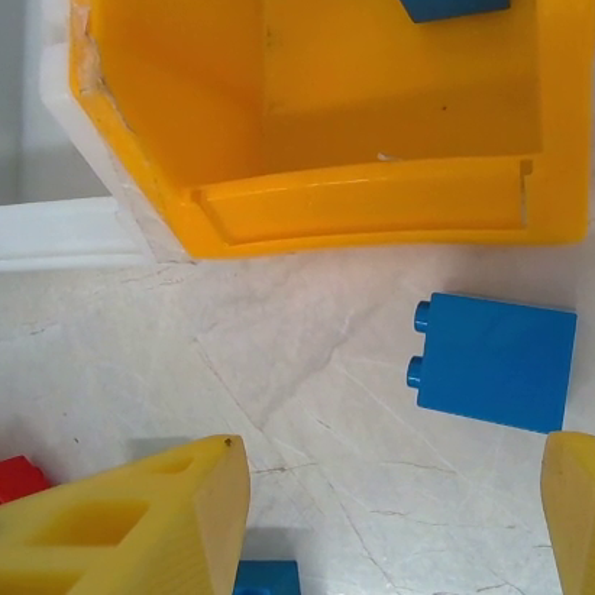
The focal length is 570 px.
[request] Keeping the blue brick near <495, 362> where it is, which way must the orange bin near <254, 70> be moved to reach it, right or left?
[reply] right
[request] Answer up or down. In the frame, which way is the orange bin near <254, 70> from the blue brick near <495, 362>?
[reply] up
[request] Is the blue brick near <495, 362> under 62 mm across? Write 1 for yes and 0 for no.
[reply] 1
